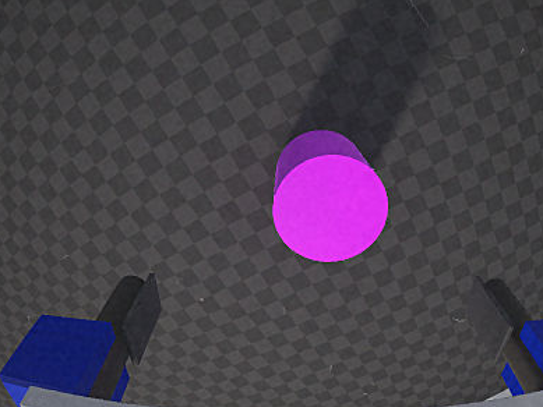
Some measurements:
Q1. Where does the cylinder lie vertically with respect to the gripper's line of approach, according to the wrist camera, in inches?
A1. Up: 0.3 in

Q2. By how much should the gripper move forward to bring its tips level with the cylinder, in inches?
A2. Approx. 2.3 in

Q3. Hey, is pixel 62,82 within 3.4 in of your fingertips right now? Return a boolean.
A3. False

